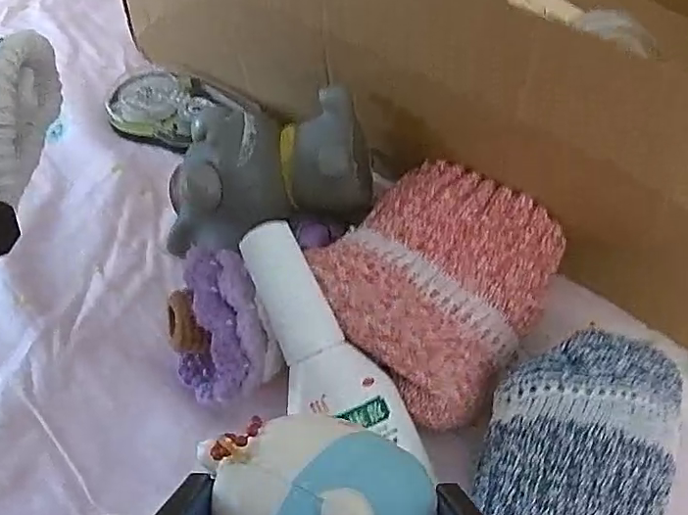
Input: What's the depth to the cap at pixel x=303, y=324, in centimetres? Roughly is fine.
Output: 20
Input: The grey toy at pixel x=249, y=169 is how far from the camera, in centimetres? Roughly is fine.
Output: 23
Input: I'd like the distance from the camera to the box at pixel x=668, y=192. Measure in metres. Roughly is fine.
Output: 0.19
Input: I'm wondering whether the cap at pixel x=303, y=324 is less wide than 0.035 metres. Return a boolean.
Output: true
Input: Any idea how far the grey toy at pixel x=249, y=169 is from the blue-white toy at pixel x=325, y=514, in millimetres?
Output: 148
